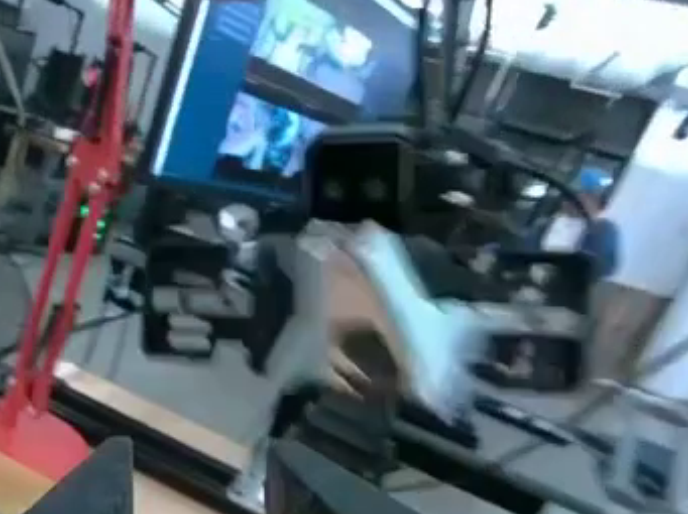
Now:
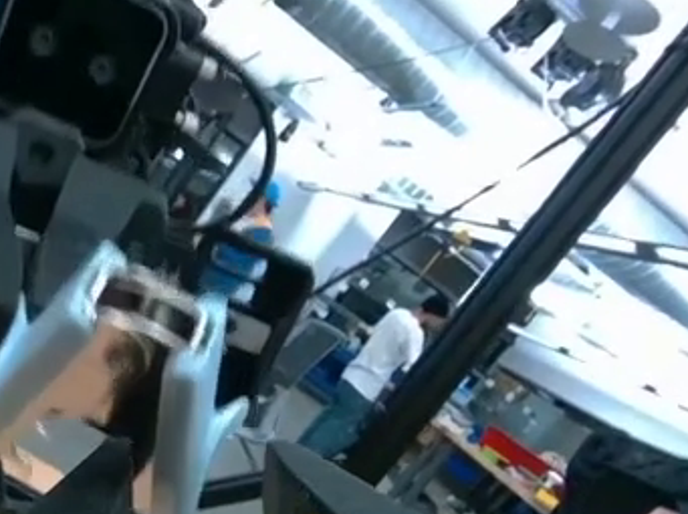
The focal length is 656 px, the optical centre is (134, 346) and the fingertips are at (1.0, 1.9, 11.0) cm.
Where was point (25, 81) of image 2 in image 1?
[332, 211]
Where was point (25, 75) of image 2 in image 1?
[330, 208]
